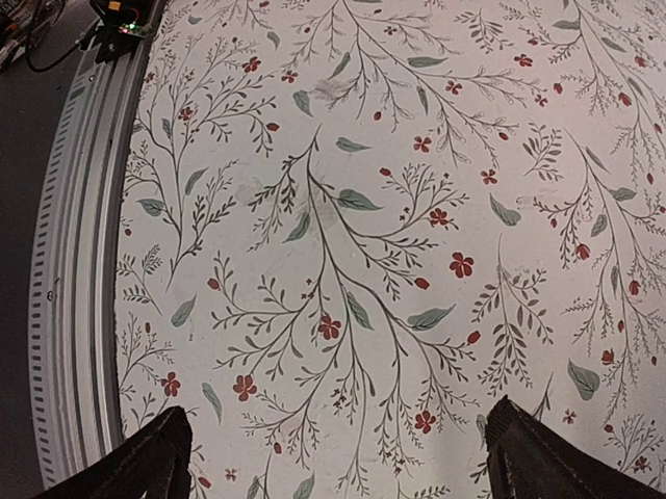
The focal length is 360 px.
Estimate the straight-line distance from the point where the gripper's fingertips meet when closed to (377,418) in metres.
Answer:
0.131

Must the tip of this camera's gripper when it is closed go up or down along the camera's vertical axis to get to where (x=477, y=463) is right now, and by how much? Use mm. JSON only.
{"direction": "down", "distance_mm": 88}

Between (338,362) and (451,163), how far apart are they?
158 mm

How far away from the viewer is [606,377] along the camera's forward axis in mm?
184

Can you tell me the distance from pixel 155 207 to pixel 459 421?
0.285 metres

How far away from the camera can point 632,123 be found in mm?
222

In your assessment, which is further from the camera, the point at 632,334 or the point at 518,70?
the point at 518,70

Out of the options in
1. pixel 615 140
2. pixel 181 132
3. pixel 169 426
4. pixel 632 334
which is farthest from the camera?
pixel 181 132

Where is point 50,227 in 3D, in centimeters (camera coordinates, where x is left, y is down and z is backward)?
(30.6, -2.2, -29.7)

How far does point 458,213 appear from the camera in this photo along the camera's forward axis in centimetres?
23.1

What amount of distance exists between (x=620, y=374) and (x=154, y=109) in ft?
1.519

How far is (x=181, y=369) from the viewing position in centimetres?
23.7

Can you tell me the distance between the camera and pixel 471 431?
19.5 centimetres

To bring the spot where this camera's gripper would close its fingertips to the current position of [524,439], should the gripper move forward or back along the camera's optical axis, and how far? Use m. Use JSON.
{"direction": "back", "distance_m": 0.023}

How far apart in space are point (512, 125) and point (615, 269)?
134mm

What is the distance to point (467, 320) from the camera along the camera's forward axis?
0.700 feet

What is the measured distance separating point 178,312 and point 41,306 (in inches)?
7.35

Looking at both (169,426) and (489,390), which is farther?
(489,390)

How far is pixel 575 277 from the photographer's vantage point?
0.206 m

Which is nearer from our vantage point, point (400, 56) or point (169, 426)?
point (169, 426)

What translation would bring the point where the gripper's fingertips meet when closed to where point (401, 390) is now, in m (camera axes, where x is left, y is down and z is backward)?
(-0.041, 0.038, -0.116)

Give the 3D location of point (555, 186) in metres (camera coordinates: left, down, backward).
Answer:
(-0.162, -0.044, -0.223)

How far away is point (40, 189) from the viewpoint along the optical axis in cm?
31.7

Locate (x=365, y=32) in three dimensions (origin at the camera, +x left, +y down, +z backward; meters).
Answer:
(-0.029, -0.198, -0.286)

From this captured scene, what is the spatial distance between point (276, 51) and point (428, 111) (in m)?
0.157

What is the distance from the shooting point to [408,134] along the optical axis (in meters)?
0.252

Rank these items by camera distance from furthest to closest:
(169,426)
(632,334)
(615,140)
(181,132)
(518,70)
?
(181,132)
(518,70)
(615,140)
(632,334)
(169,426)
